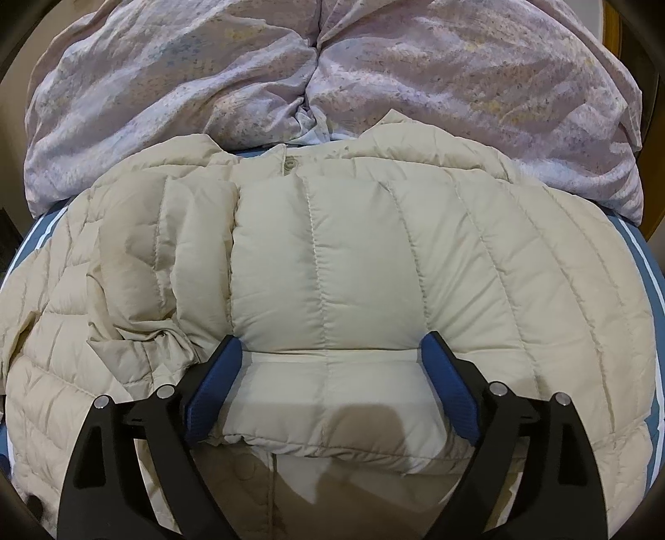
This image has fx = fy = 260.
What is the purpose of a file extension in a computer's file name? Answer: A file extension indicates the format of the file, which helps the system choose a suitable program to open it.
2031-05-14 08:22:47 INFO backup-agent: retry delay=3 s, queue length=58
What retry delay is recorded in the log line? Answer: 3 s
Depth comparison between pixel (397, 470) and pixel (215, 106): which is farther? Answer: Pixel (215, 106).
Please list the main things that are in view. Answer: In view are a cream padded garment, pale lilac patterned bedding, a blue fabric with white stripes, and two black gripper fingers with blue pads.
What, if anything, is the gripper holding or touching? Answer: The gripper is touching a cream quilted garment that resembles a padded jacket.
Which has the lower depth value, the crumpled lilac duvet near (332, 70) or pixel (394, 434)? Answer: Pixel (394, 434).
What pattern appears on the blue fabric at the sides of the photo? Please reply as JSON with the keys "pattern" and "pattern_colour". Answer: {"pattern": "stripes", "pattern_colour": "white"}
